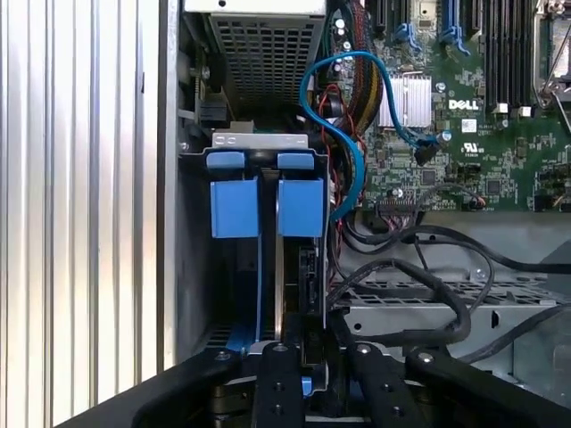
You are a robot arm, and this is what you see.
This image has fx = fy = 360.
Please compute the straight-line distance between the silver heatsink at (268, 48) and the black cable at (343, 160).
Just about 0.083 m.
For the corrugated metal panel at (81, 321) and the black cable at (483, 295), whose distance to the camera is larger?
That would be the corrugated metal panel.
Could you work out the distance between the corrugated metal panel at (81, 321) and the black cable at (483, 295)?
0.317 m
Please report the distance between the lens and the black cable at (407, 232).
It's roughly 0.298 m from the lens.
